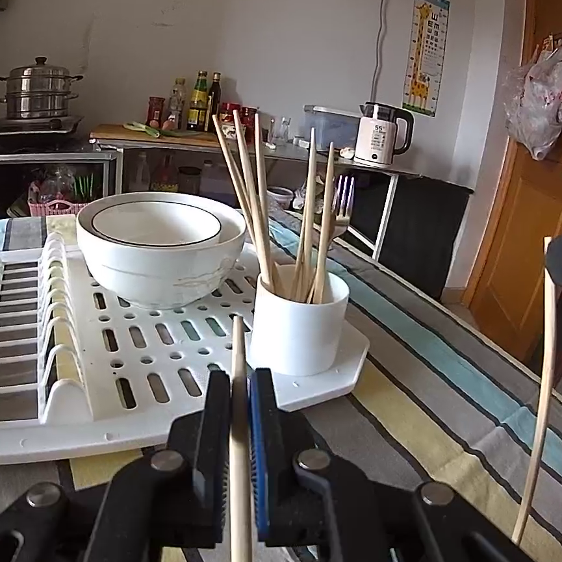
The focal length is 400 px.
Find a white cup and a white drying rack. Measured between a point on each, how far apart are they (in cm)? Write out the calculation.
White cup: pixel (295, 340), depth: about 27.1 cm
White drying rack: pixel (111, 369), depth: about 27.0 cm
Gap across the image: about 13.1 cm
Depth gap = 27.1 - 27.0 = 0.1 cm
Distance = sqrt(gap across the image^2 + depth gap^2) = sqrt(13.1^2 + 0.1^2) = 13.1 cm
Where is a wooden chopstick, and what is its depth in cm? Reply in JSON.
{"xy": [548, 281], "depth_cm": 11.2}
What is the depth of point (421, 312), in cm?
42.5
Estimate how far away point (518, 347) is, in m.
1.41
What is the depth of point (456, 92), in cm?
176.8
